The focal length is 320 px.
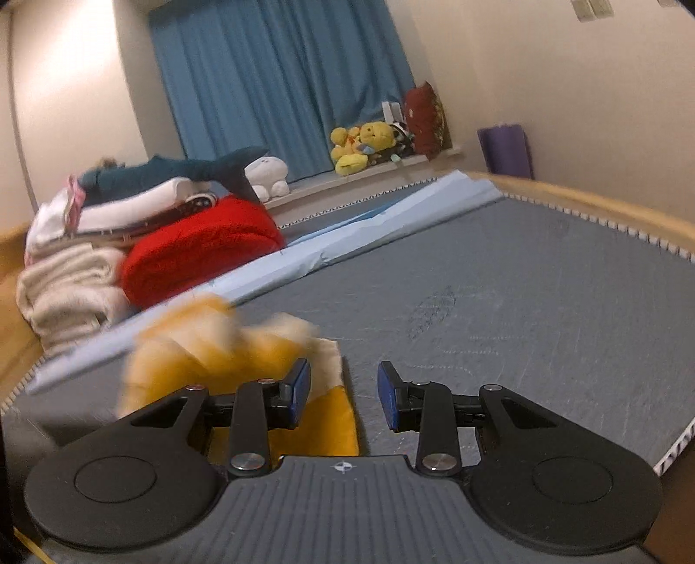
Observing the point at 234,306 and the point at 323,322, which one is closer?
the point at 323,322

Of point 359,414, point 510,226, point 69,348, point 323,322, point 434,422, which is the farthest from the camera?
point 69,348

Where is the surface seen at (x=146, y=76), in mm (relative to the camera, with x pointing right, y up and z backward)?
(-1201, 1308, -1363)

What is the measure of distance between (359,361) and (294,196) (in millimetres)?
1160

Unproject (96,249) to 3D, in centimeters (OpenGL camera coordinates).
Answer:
(-92.4, 15.9, -94.2)

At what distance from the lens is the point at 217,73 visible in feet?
5.694

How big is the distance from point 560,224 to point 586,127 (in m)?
0.594

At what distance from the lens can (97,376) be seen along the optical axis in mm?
721

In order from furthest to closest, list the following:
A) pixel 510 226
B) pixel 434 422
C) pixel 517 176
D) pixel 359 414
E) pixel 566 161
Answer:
pixel 517 176, pixel 566 161, pixel 510 226, pixel 359 414, pixel 434 422

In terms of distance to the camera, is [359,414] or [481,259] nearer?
[359,414]

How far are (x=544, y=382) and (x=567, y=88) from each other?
1.207 m

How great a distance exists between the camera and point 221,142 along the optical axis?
192.6 centimetres

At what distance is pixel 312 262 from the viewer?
905mm

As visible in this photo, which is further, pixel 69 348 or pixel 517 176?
pixel 517 176

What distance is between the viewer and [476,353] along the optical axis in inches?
16.78

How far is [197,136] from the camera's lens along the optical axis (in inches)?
73.57

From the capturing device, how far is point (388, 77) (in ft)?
6.271

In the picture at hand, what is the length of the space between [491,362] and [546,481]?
0.394m

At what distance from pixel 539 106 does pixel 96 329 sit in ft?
6.537

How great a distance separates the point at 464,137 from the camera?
1476mm

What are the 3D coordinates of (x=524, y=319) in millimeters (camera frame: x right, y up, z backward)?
(280, -44, -449)

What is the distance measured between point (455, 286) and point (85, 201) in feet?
4.521

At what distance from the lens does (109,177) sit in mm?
1013
